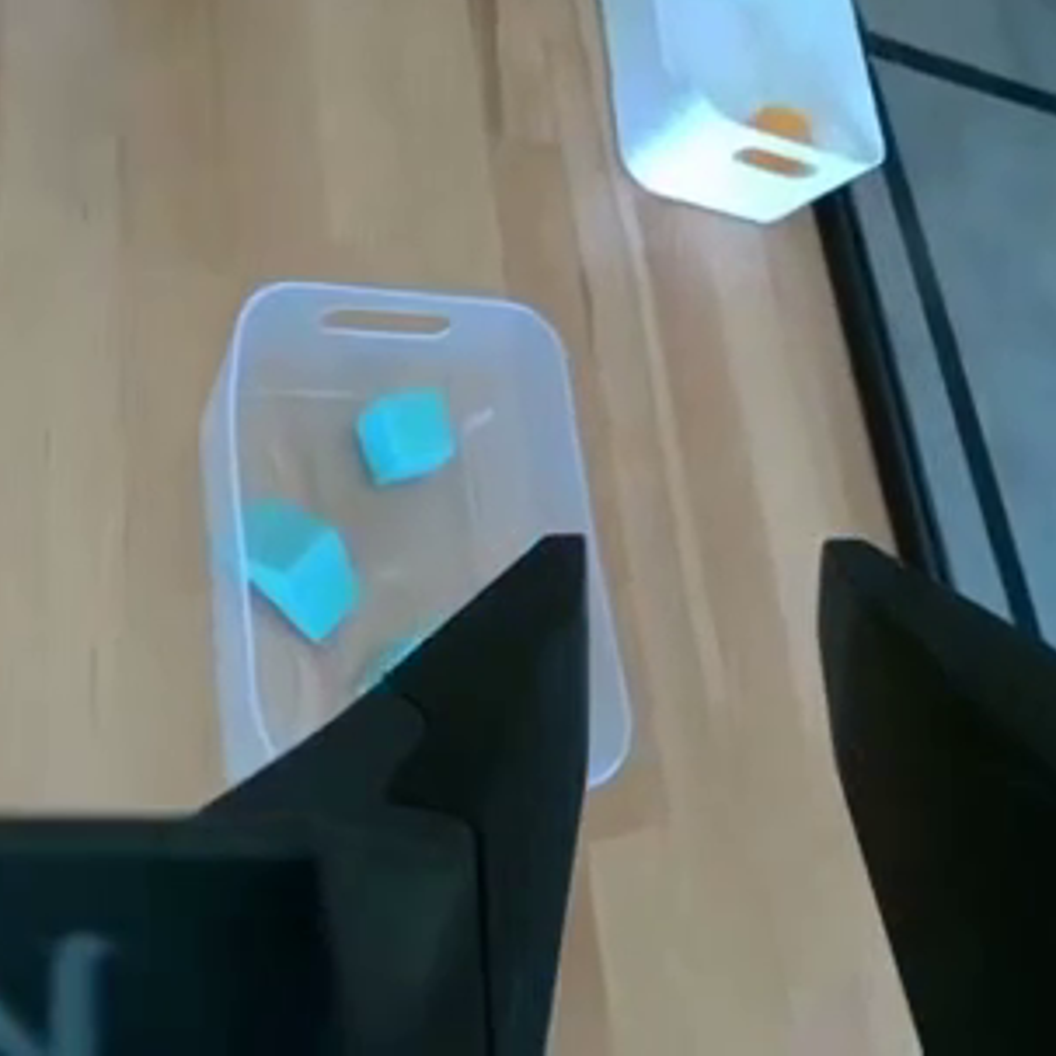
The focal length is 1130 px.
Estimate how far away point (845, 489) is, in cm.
66.3
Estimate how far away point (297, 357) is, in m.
0.469
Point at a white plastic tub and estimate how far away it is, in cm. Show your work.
Location: (733, 29)
Edge pixels: (610, 60), (852, 8)
Apparent span = √((852 − 610)² + (60 − 8)²) = 248 px
Actual span ≈ 15.9 cm
Depth = focal length × actual span / apparent span = 1130 × 15.9 / 248 = 72.4 cm
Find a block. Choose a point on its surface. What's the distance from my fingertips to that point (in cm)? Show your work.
Where the fingertips would meet: at (692, 611), depth ≈ 10.9 cm
Block: at (297, 555), depth ≈ 44.1 cm
Forward = object depth − fingertip depth = 44.1 − 10.9 = 33.2 cm
Right of the fingertips ≈ -12.2 cm
Down from the fingertips ≈ 3.5 cm
Total distance = √(forward² + right² + down²) = √(33.2² + (-12.2)² + 3.5²) = 35.5 cm
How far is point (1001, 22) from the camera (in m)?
2.886
